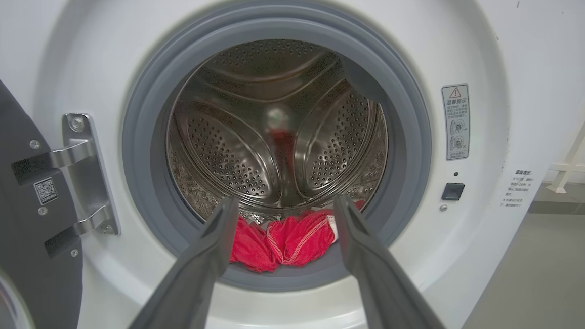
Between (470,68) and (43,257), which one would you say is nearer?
(43,257)

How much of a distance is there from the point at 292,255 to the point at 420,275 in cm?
17.7

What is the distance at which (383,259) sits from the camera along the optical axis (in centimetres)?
6.7

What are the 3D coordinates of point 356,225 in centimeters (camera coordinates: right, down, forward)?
(2.2, 2.1, 8.4)

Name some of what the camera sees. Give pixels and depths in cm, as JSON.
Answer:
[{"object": "clothes", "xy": [295, 239], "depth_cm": 36.3}]

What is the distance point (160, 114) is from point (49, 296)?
197mm

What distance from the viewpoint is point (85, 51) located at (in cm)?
21.2

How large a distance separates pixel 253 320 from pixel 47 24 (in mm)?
406

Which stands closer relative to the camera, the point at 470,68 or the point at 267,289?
the point at 470,68

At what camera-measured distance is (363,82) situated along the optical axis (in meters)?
0.27

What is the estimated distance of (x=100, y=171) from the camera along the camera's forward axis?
0.822ft

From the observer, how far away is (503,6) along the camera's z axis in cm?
20.7

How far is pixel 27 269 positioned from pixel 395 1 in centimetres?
38.2

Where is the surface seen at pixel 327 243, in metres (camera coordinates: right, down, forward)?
(0.051, 0.116, 0.350)

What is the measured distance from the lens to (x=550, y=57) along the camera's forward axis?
0.733 feet

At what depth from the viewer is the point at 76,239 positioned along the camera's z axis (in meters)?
0.23

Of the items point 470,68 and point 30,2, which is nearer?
point 30,2

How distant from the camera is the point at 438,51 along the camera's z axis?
9.20 inches
